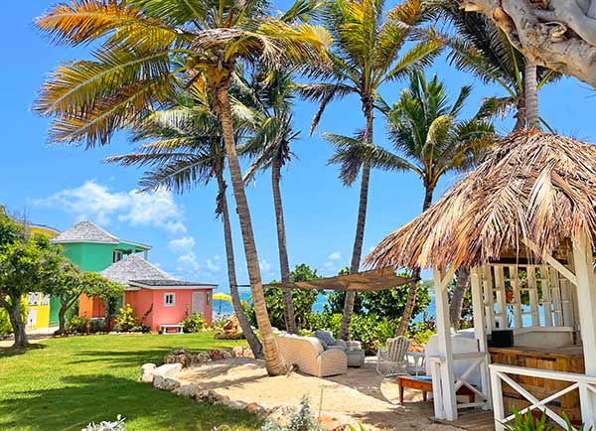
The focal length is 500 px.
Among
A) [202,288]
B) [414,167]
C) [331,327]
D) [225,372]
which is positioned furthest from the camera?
[202,288]

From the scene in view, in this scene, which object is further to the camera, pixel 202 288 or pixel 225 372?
pixel 202 288

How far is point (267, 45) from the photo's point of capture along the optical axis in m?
9.02

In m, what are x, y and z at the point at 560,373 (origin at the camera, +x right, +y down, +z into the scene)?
(3.08, 1.86, 5.90)

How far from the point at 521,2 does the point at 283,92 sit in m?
13.2

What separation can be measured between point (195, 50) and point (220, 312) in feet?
78.8

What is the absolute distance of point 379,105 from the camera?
50.9 feet

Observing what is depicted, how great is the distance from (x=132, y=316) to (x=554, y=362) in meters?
23.3

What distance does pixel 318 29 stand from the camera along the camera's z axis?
981cm

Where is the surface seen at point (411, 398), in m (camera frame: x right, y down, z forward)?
(2.02, 3.26, 8.95)

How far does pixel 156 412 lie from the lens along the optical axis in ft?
26.1

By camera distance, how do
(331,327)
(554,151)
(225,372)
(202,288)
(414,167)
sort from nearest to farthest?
1. (554,151)
2. (225,372)
3. (414,167)
4. (331,327)
5. (202,288)

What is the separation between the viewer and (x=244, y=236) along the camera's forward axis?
36.9 feet

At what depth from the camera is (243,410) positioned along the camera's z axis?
7.86 metres

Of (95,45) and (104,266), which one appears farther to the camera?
(104,266)

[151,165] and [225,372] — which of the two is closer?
[225,372]

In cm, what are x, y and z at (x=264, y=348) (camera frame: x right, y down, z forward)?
(-73, 290, 1101)

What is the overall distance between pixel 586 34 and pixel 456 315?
1134 centimetres

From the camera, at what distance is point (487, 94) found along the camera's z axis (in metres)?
14.5

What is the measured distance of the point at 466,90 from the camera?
14.6 meters

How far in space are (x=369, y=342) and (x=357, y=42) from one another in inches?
356

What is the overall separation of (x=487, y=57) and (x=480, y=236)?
27.2 ft

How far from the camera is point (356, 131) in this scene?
16438 millimetres
